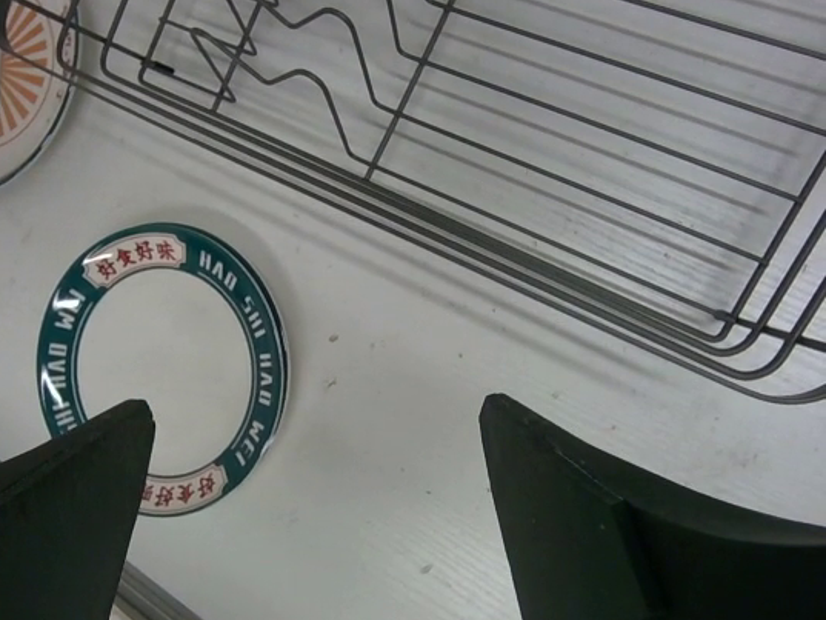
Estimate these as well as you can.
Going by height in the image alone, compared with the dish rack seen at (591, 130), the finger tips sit lower.
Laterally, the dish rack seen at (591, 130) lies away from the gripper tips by 13.9 centimeters to the right.
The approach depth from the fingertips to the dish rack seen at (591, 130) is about 20.1 centimeters.
